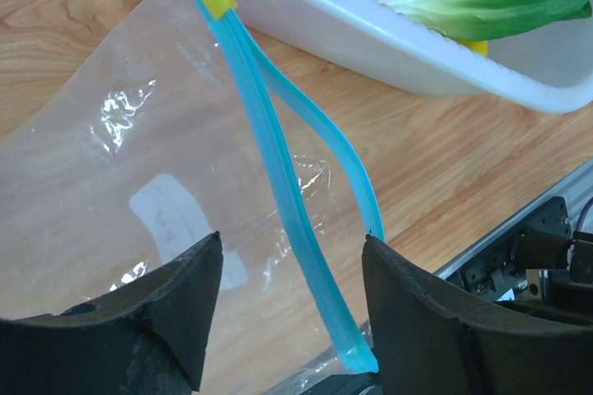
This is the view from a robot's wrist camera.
Vertical direction in the photo, the teal zipper at (241,49) to the bag at (149,162): down.
If the teal zipper at (241,49) were picked up and set down at the bag at (149,162), it would have traveled across the image to the left.
toward the teal zipper at (241,49), the camera-relative depth direction for the bag at (149,162): closer
